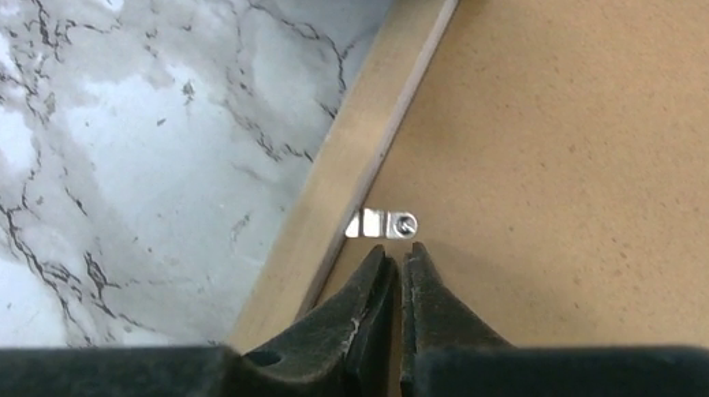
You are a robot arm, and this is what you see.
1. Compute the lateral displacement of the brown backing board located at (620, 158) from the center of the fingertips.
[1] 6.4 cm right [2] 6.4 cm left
[1]
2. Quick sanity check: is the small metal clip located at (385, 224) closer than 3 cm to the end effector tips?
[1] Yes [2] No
[1]
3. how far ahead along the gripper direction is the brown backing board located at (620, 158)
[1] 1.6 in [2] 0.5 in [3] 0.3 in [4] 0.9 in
[4]
